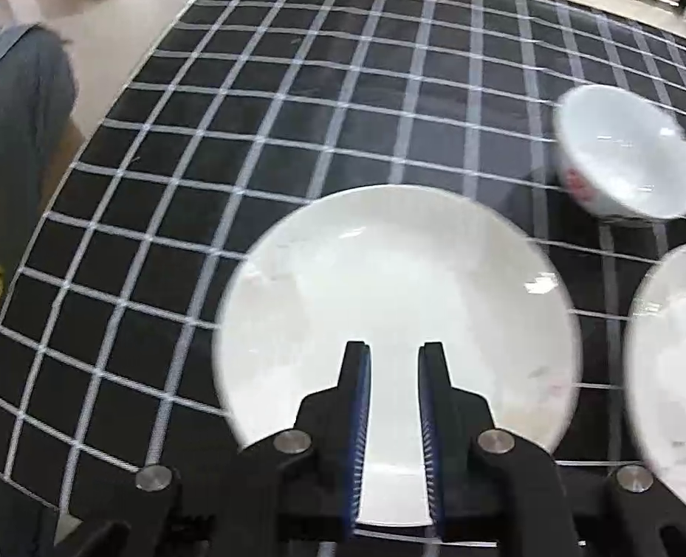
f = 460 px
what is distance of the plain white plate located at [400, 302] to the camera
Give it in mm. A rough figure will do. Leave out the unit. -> 245
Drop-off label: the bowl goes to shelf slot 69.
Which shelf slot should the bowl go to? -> Slot 69
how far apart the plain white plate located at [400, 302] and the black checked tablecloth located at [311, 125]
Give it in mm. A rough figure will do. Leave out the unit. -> 156
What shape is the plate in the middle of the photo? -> Round
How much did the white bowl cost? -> I can't tell the bowl's price from the photo.
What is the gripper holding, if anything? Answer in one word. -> Nothing
